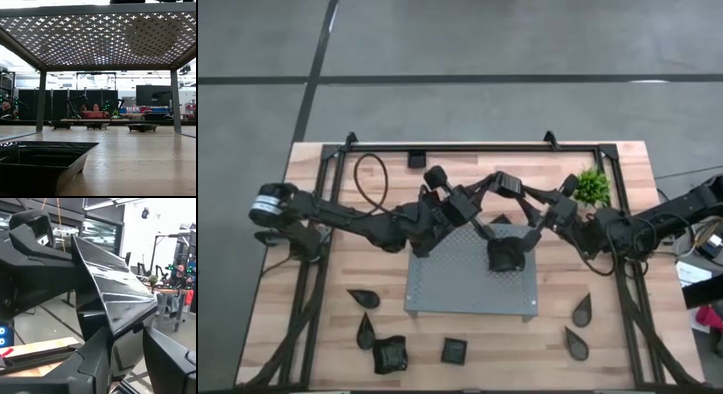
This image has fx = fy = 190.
(1) Which direction along each gripper axis, and how far, to get the fingertips on the glossy black mini plate @ [113, 293]?
A) 1.0 centimeters left, 2.5 centimeters up and 0.4 centimeters forward B) 1.0 centimeters left, 2.5 centimeters down and 0.4 centimeters forward
Solution: A
